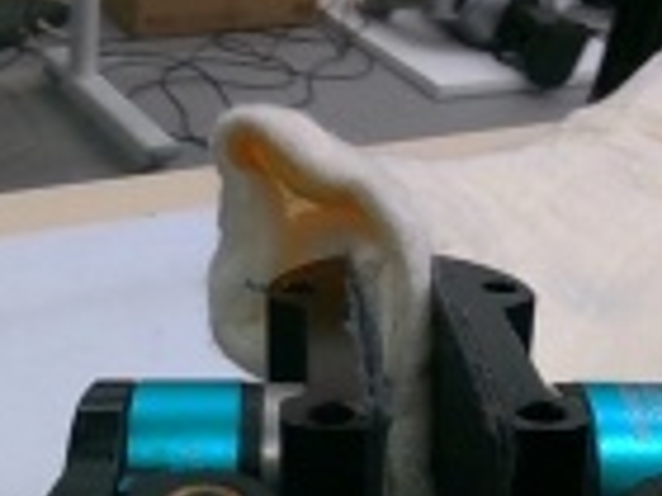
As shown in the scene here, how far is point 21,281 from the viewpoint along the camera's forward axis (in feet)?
1.456

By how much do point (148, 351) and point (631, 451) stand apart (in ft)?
1.150

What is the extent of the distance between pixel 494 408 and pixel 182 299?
1.236ft

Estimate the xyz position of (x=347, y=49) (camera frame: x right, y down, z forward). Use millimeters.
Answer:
(39, -500, 2640)

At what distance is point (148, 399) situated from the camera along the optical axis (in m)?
0.084

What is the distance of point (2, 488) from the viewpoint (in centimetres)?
33.8

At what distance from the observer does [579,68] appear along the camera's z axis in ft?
8.493

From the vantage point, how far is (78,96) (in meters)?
2.069

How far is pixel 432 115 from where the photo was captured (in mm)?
2339

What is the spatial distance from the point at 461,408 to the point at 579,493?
14 millimetres

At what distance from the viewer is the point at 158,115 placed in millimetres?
2142

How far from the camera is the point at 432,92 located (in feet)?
7.969

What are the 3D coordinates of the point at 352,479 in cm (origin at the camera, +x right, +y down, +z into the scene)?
(0.2, 1.8, 7.8)

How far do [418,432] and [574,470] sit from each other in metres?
0.024

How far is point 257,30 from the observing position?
2.665m

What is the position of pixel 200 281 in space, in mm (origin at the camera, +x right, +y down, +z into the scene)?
(-59, 16, 465)
